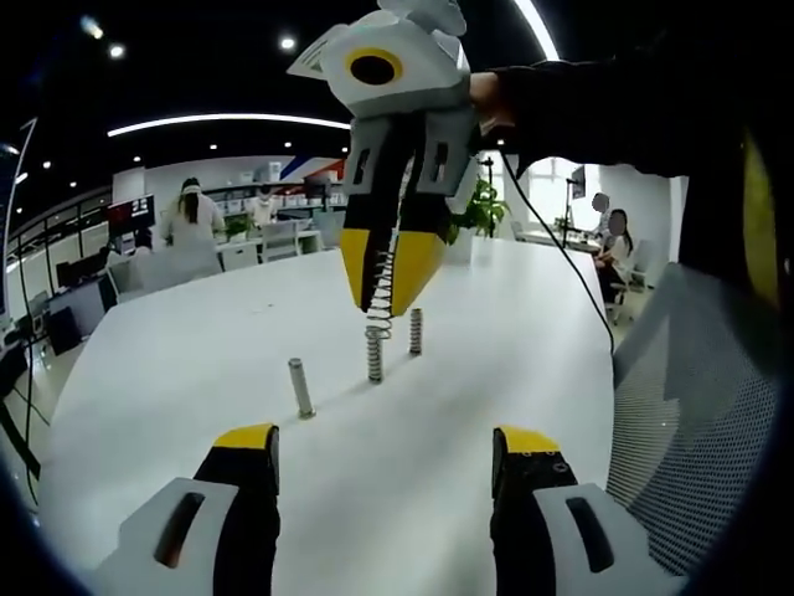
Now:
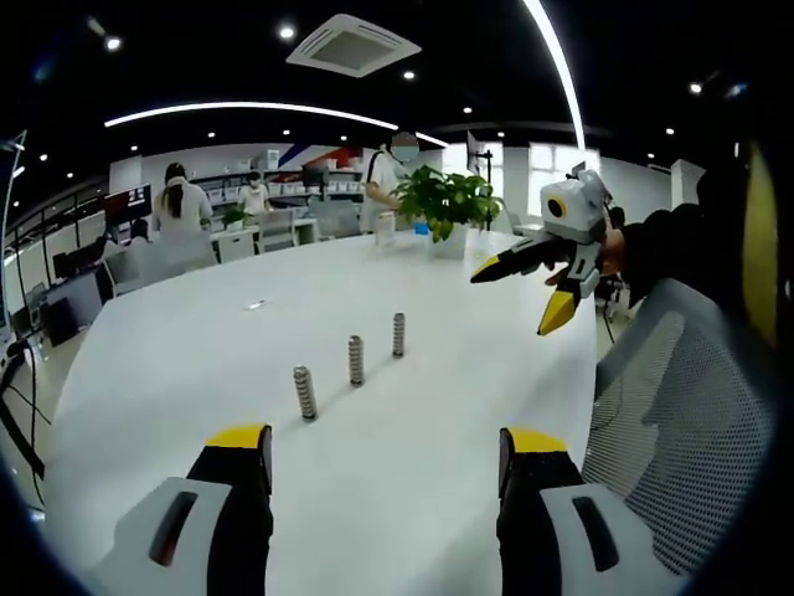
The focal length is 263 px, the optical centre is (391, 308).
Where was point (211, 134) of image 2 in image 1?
[213, 146]
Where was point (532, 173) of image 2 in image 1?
[533, 180]
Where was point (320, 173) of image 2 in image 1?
[322, 185]
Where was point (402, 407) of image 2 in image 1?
[424, 403]
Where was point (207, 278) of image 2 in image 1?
[212, 286]
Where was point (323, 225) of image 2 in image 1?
[326, 236]
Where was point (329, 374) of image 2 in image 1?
[345, 372]
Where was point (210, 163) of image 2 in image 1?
[212, 175]
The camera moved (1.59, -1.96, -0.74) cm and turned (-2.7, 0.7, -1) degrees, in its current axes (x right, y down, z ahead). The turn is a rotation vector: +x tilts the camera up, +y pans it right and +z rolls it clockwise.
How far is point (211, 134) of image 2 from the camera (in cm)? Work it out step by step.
Match in image 1: (213, 146)
Lens distortion: too large to triangulate
Estimated depth ~ 353.7 cm
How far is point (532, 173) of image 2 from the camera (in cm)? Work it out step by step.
Match in image 1: (533, 180)
Lens distortion: too large to triangulate
Estimated depth ~ 428.0 cm
